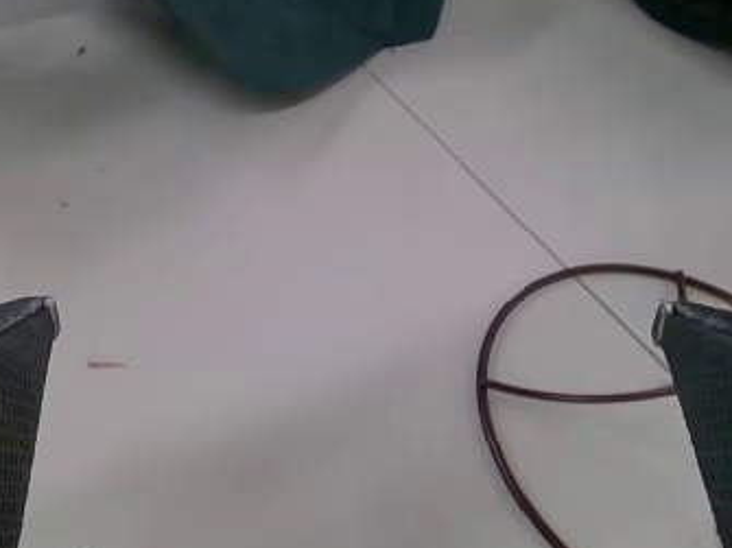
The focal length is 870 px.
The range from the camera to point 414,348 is 319 millimetres.
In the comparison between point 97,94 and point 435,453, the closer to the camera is point 435,453.
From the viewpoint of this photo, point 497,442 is 298 millimetres away.
